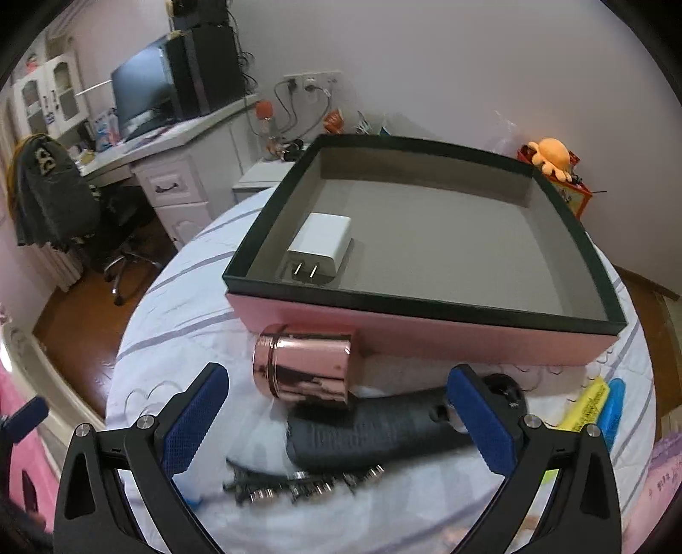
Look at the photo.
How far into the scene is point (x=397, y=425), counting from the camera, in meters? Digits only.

0.129

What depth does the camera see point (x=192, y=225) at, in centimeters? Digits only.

86.2

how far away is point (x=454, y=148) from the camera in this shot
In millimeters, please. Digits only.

252

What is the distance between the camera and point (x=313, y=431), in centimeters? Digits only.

13.2

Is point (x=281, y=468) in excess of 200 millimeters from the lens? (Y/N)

N

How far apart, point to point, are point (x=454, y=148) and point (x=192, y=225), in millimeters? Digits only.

915

